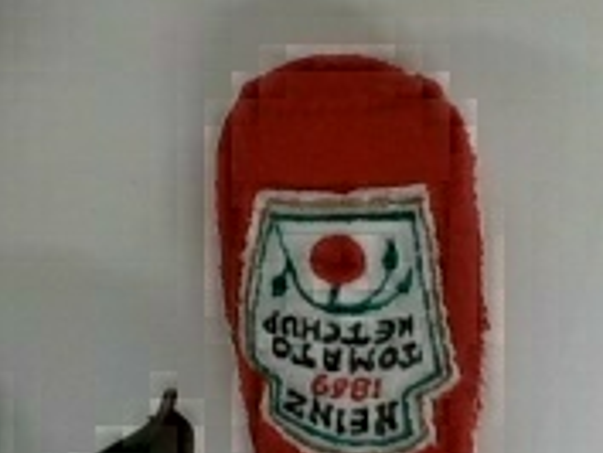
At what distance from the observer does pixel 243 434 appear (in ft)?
1.085

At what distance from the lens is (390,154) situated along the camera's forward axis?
0.301 m

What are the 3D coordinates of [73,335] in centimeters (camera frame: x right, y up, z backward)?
(-7.2, -3.4, -32.7)

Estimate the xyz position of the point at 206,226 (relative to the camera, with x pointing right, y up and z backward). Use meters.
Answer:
(-0.031, 0.000, -0.335)

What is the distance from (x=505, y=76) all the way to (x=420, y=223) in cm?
7.1

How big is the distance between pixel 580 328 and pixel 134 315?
140 mm

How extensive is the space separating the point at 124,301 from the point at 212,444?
0.174 feet

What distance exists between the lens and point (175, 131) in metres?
0.336

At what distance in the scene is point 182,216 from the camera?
335 mm

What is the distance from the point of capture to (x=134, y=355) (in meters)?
0.328

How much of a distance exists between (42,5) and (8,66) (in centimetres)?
2.2

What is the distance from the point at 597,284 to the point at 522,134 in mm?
53

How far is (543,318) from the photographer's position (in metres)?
0.333

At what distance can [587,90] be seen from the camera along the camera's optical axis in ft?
1.131

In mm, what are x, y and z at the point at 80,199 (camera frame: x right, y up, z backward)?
(-71, 9, -332)

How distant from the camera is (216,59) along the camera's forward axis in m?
0.337

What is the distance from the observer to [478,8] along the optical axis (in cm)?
34.3
